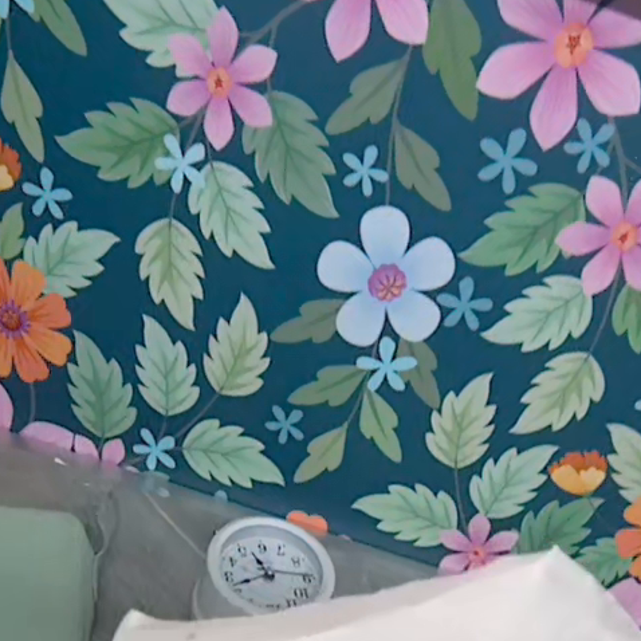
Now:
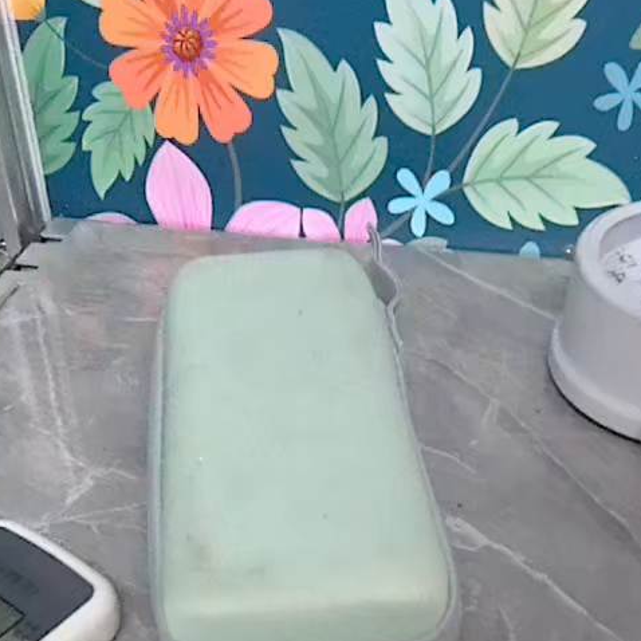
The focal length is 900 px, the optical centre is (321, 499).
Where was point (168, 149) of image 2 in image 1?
out of view
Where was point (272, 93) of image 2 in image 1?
[65, 364]
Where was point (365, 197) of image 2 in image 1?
[118, 439]
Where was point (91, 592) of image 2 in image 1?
out of view
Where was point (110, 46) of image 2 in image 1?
out of view
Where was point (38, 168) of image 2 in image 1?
out of view
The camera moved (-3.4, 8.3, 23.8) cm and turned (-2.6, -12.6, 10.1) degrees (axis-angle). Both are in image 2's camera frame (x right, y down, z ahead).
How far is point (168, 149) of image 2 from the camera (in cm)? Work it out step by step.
Same point in image 1: out of view, so can't triangulate
Depth by eye ≈ 46.2 cm
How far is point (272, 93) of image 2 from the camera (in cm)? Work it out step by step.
Same point in image 1: (65, 364)
Lens distortion: small, but non-square pixels can throw off triangulation
Depth by eye ≈ 43.4 cm
